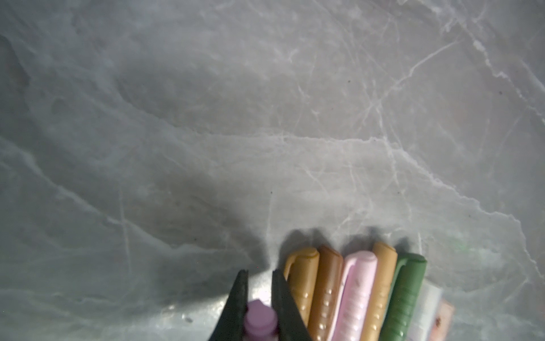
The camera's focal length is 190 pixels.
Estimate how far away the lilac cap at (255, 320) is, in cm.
6.3
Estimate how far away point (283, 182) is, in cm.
10.2
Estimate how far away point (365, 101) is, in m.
0.11
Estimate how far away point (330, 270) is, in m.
0.10
